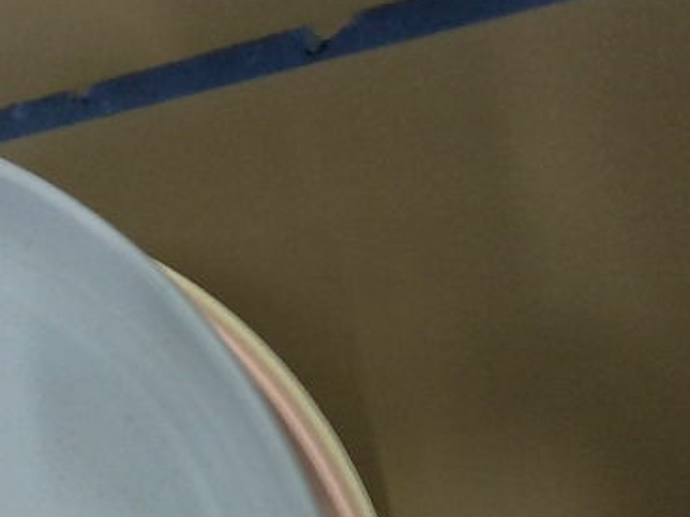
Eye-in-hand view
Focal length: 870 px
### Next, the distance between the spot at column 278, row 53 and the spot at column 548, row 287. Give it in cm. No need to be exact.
about 9 centimeters

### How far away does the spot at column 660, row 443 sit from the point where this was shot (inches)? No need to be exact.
about 8 inches

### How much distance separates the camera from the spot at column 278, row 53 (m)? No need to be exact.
about 0.22 meters

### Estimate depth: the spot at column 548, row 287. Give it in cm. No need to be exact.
about 20 centimeters

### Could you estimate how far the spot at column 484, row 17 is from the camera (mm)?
about 204 millimeters

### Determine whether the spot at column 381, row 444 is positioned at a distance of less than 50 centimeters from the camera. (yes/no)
yes

